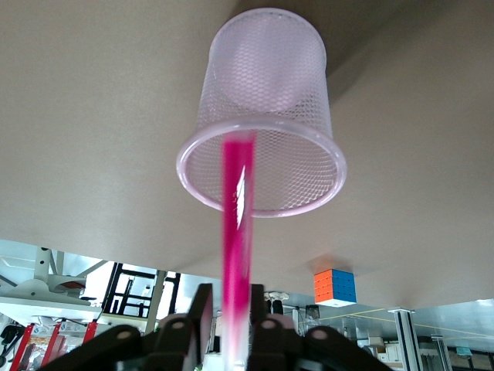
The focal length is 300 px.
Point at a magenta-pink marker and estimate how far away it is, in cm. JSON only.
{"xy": [239, 144], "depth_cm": 12.3}
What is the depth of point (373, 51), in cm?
19.0
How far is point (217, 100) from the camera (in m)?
0.136
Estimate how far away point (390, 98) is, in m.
0.222
